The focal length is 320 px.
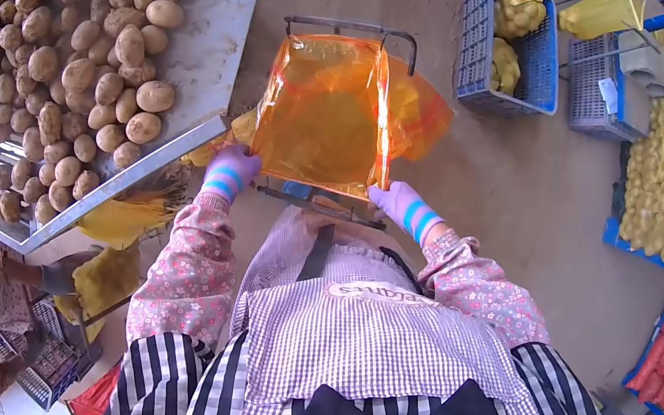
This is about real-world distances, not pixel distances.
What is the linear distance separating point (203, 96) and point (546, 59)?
1.255 metres

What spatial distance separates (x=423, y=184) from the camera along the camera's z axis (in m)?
1.260

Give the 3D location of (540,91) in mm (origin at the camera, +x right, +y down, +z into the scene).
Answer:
(863, -439, 1029)

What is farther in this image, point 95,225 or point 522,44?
point 522,44

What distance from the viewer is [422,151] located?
72.7 centimetres

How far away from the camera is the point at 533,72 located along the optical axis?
1051 millimetres

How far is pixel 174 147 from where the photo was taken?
1.400 feet

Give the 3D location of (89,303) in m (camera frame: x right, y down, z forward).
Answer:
(-0.667, 0.295, 0.672)

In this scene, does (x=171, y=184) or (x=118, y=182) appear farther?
(x=171, y=184)

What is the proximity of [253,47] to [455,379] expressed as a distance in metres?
1.261

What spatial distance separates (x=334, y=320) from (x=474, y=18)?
1.232 m

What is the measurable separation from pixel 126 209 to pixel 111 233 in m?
0.167

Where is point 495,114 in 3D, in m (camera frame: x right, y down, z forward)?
(0.713, -0.380, 1.205)

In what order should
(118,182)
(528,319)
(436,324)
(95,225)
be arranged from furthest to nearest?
1. (95,225)
2. (118,182)
3. (528,319)
4. (436,324)

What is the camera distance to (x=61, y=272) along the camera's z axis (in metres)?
0.586

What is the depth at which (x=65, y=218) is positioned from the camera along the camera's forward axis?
426mm

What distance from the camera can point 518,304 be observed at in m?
0.337

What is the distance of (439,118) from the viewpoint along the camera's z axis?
866mm

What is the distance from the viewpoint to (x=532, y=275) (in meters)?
1.465

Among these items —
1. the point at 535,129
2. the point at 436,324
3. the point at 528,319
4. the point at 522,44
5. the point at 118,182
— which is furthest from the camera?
the point at 535,129

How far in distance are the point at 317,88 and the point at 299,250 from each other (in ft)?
0.995

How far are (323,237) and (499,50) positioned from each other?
3.488 feet

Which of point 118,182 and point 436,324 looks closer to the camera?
point 436,324
